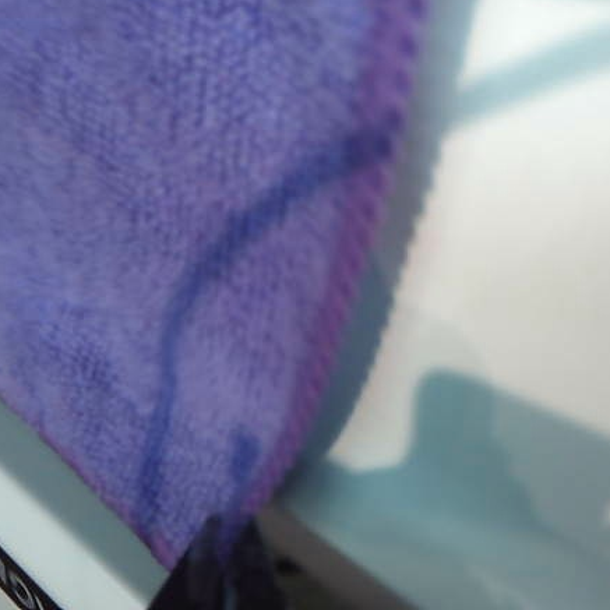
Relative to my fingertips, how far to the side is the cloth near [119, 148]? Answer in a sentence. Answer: Taken left-right from the claw, the cloth near [119, 148] is located 2.1 centimeters left.
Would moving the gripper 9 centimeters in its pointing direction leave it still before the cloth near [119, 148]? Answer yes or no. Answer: no
